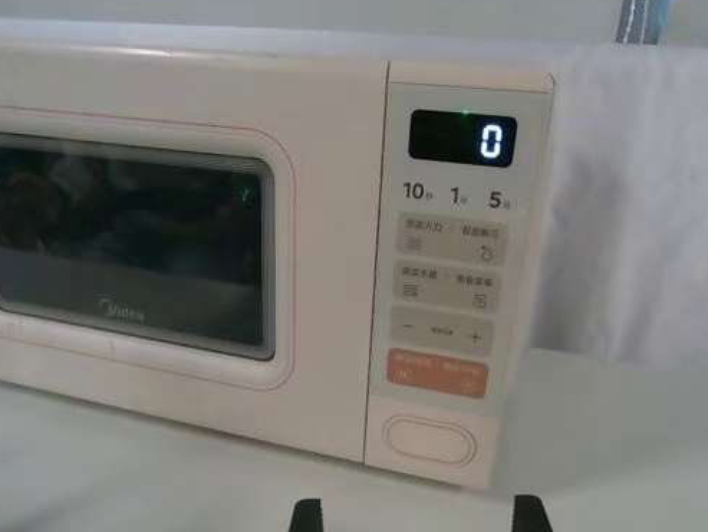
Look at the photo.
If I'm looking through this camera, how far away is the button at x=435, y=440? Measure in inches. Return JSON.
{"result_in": 13.7}
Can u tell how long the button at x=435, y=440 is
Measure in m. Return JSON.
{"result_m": 0.057}
